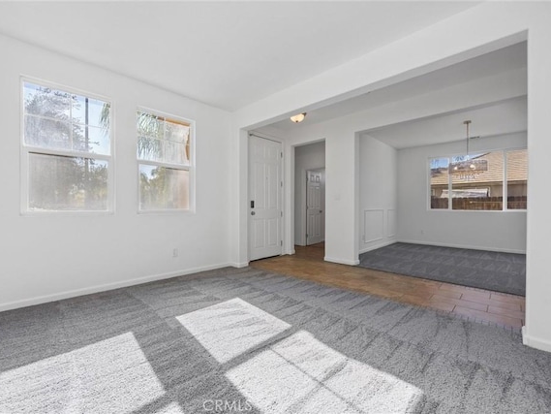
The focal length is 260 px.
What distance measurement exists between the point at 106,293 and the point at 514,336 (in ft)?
13.2

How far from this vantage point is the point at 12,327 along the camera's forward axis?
2.21m

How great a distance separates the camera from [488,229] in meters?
6.05

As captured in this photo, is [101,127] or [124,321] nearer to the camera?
[124,321]

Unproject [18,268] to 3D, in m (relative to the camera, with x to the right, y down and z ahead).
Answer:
(-2.57, 0.61, 2.59)

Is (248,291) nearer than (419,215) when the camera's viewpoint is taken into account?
Yes

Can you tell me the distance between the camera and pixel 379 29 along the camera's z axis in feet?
7.98

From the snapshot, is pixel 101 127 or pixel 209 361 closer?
pixel 209 361

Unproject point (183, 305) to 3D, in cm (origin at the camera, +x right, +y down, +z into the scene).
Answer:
(-96, 103, 271)

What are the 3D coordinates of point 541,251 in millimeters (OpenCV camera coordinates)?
(1919, 321, 1885)

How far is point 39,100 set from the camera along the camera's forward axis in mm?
2760

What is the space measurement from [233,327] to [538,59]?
3127mm

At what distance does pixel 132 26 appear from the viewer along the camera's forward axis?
7.80ft

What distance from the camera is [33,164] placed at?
270cm

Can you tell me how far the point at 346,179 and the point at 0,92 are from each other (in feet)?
15.1

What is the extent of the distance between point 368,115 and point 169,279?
406 centimetres

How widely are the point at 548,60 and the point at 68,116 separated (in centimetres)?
443

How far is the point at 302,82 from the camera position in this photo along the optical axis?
3.44 metres

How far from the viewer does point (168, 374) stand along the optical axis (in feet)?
5.29

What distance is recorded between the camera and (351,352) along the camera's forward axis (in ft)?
6.10

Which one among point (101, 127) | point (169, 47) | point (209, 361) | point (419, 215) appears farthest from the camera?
point (419, 215)

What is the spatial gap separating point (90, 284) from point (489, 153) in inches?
320

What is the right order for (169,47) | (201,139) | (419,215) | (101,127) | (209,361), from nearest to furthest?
(209,361)
(169,47)
(101,127)
(201,139)
(419,215)
